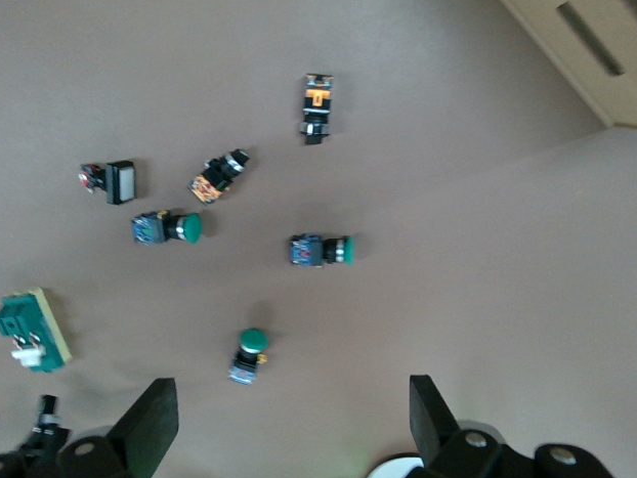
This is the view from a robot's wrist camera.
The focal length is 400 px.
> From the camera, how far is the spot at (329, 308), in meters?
The camera sees the spot at (329, 308) at a depth of 0.556 m.
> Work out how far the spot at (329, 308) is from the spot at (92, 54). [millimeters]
The distance of the spot at (329, 308) from the spot at (92, 54) is about 426 mm.
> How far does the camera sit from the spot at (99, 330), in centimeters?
The range from the camera to the spot at (99, 330) is 58.1 cm.
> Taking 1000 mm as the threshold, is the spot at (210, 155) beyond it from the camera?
no
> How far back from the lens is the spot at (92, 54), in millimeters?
In this image, the depth of the spot at (92, 54) is roughly 451 mm.
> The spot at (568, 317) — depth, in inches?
Measured from the camera, the spot at (568, 317) is 21.6 in away.
